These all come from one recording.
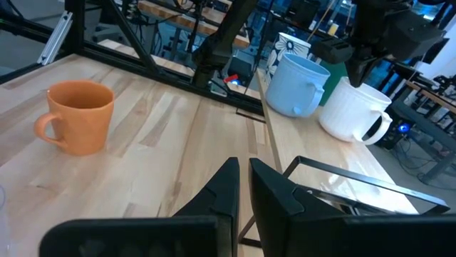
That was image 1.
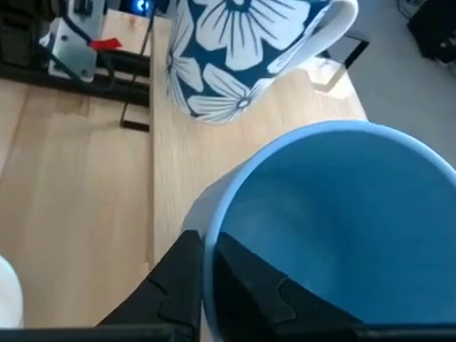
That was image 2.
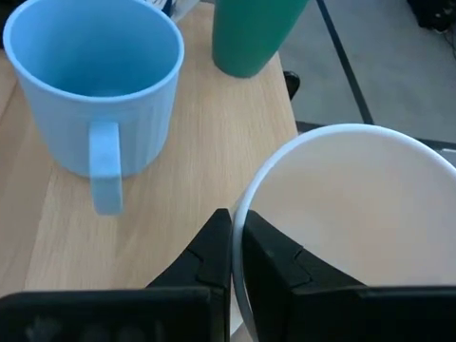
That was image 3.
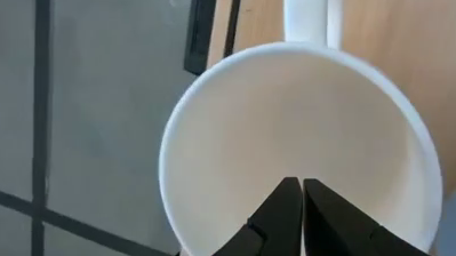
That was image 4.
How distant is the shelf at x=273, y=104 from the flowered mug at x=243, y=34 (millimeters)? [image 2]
Just about 113mm.
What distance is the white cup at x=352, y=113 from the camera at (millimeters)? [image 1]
The white cup at x=352, y=113 sits about 380mm away.
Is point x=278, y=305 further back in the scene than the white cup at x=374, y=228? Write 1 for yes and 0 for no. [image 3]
0
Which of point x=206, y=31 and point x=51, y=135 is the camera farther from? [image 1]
Point x=206, y=31 is the more distant one.
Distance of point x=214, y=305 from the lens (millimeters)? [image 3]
36mm from the camera.
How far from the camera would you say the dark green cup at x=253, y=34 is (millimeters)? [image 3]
Close to 255mm.
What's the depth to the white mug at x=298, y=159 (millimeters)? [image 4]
Approximately 140mm.
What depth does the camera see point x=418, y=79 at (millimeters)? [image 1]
Around 3383mm.
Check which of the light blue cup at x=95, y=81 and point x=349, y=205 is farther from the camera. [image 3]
The light blue cup at x=95, y=81 is further.
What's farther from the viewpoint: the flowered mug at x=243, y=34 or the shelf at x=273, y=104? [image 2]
It's the shelf.
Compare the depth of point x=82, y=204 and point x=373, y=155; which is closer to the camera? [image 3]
point x=373, y=155
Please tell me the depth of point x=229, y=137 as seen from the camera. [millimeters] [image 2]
Estimated at 270mm.
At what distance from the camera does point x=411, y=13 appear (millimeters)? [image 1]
Depth: 305mm.
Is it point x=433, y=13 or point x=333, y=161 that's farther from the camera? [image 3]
Point x=433, y=13, I'd say.
